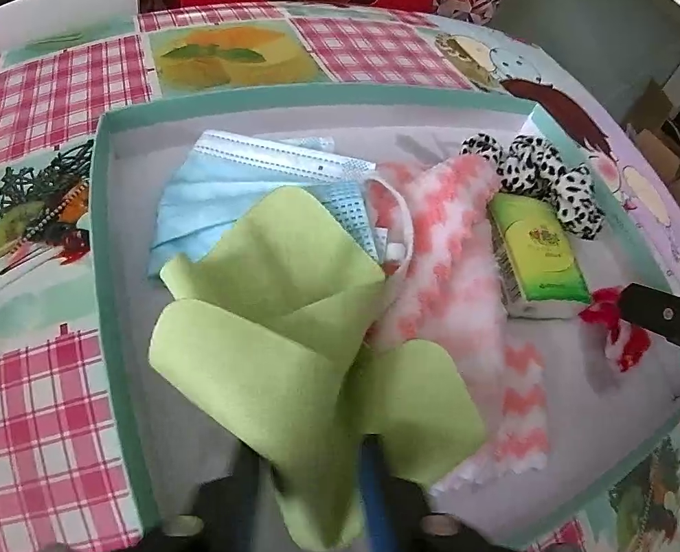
<question>Depth estimate for the spot at (442, 58), please.
Options: 33.9 centimetres | 16.8 centimetres</question>
<answer>33.9 centimetres</answer>
<question>Where along the depth axis is the spot at (633, 539), counting from the camera?
Options: 14.7 centimetres | 5.5 centimetres | 9.0 centimetres</question>
<answer>14.7 centimetres</answer>
<question>Let me know the depth of the spot at (272, 124).
Options: 160.6 centimetres | 42.9 centimetres | 83.0 centimetres | 22.2 centimetres</question>
<answer>22.2 centimetres</answer>
<question>which is deeper the spot at (100, 338) or the spot at (188, 78)
Options: the spot at (188, 78) | the spot at (100, 338)</question>
<answer>the spot at (188, 78)</answer>
